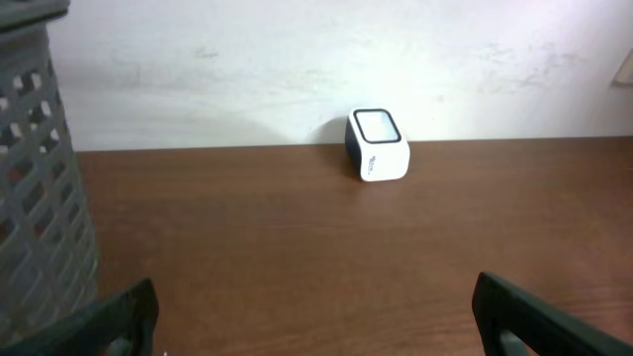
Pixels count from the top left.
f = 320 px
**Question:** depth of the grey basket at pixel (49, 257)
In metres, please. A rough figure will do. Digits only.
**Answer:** 0.23

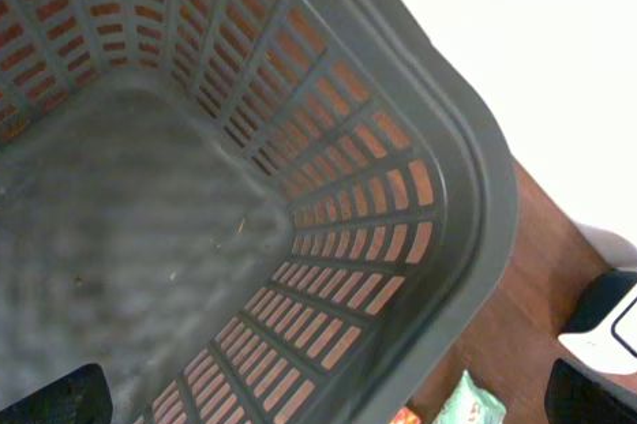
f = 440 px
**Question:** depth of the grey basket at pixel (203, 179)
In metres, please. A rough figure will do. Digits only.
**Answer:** 0.42

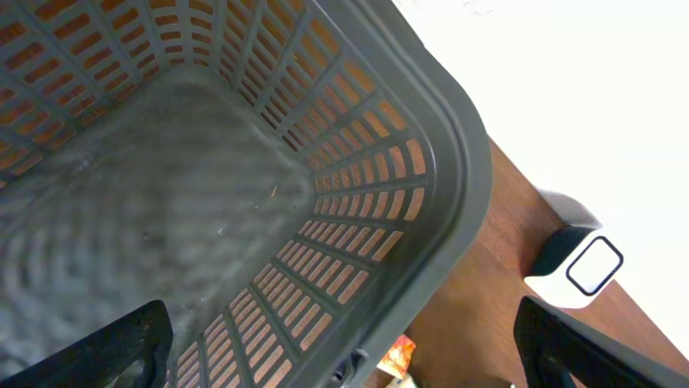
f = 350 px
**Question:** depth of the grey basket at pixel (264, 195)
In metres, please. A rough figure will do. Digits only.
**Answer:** 0.42

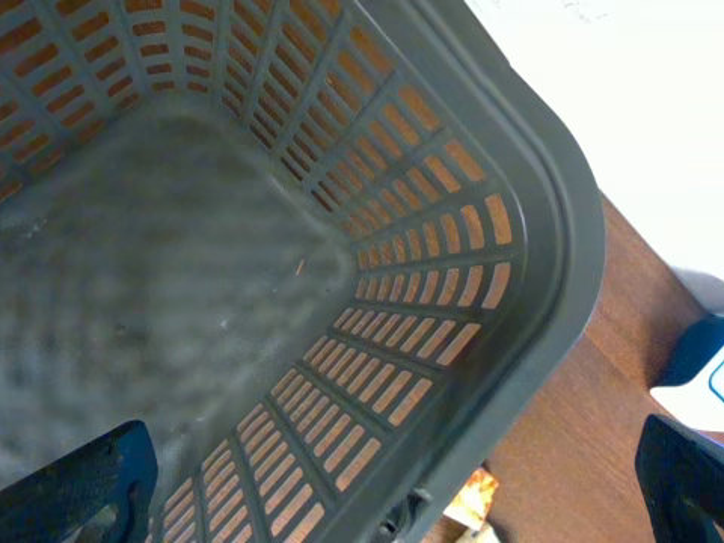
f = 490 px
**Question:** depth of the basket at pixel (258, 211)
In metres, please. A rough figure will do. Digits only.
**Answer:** 0.42

